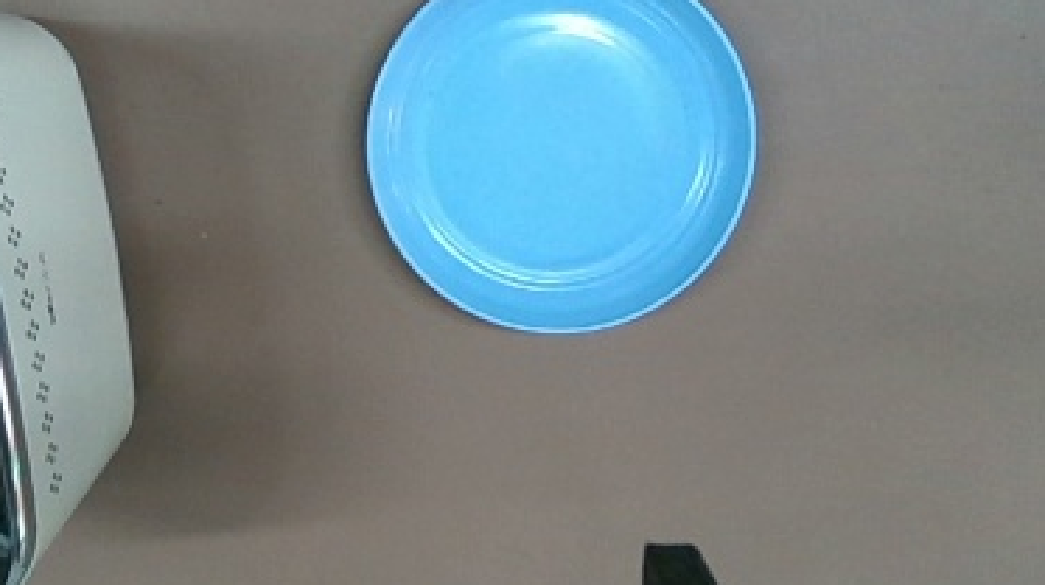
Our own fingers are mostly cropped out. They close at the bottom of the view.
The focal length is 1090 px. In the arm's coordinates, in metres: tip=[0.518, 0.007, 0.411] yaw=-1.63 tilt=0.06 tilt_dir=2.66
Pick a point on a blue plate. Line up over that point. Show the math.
Blue plate: pixel (564, 138)
Going straight down, the gripper lands at: (398, 170)
Error right in the image ≈ 0.087 m
Error up in the image ≈ 0.015 m
Image right, in the arm's axes = (cos(yaw), sin(yaw)) = (cos(-1.63), sin(-1.63)) = (-0.059, -0.998)
Image up, in the arm's axes = (-sin(yaw), cos(yaw)) = (0.998, -0.059)
Move = error right × image right + error up × image up = 0.087 × (-0.059, -0.998) + 0.015 × (0.998, -0.059) = (0.010, -0.088) m
New position = tip + move = (0.518, 0.007) + (0.010, -0.088) = (0.528, -0.081) m
Distance to move = √(0.010² + (-0.088)²) = 0.089 m
Lined up before the move (within 0.02 m)? 0.089 ≥ 0.02, so no
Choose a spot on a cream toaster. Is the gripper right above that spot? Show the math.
Cream toaster: pixel (40, 281)
Going straight down, the gripper lands at: (398, 170)
Error right in the image ≈ -0.149 m
Error up in the image ≈ -0.027 m
Image right, in the arm's axes = (cos(yaw), sin(yaw)) = (cos(-1.63), sin(-1.63)) = (-0.059, -0.998)
Image up, in the arm's axes = (-sin(yaw), cos(yaw)) = (0.998, -0.059)
Move = error right × image right + error up × image up = -0.149 × (-0.059, -0.998) + (-0.027) × (0.998, -0.059) = (-0.018, 0.150) m
New position = tip + move = (0.518, 0.007) + (-0.018, 0.150) = (0.500, 0.157) m
Distance to move = √((-0.018)² + 0.150²) = 0.151 m
Lined up (within 0.02 m)? 0.151 ≥ 0.02, so no
